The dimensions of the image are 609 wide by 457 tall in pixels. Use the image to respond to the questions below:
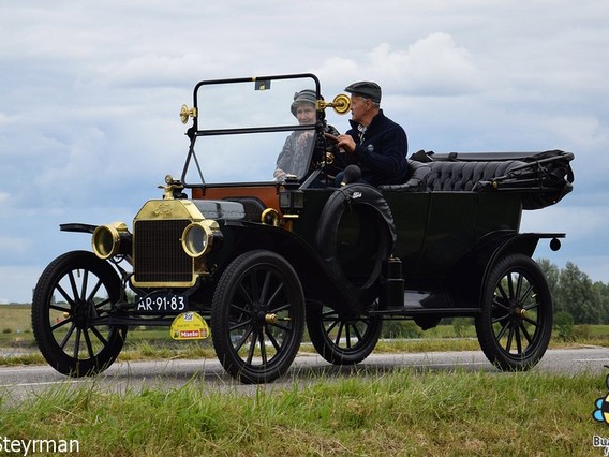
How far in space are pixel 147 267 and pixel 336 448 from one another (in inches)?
154

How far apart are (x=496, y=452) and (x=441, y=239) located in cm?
465

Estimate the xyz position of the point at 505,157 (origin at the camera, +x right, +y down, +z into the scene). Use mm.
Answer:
(2322, -824, 14025)

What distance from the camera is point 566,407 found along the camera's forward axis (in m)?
8.74

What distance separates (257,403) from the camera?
25.0ft

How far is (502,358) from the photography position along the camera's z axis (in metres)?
12.0

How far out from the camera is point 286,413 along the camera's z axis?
24.9ft

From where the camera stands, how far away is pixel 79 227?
36.2 ft

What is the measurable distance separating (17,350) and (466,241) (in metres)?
6.07

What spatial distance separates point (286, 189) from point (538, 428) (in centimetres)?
372

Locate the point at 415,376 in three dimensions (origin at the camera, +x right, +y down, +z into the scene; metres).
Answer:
(0.88, 1.17, 9.61)

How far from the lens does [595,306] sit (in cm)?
7427

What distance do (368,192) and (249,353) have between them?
2058 mm

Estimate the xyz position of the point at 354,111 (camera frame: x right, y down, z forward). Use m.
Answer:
(0.49, -1.17, 12.05)

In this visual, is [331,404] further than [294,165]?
No

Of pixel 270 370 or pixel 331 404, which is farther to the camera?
pixel 270 370

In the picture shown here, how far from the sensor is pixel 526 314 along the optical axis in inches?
493

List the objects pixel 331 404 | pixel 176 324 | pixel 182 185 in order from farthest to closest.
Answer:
1. pixel 182 185
2. pixel 176 324
3. pixel 331 404

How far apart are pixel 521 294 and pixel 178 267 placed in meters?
3.94

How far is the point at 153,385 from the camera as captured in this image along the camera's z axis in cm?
907

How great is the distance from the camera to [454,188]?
528 inches

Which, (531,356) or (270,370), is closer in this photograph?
(270,370)

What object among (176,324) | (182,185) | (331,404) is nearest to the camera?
(331,404)
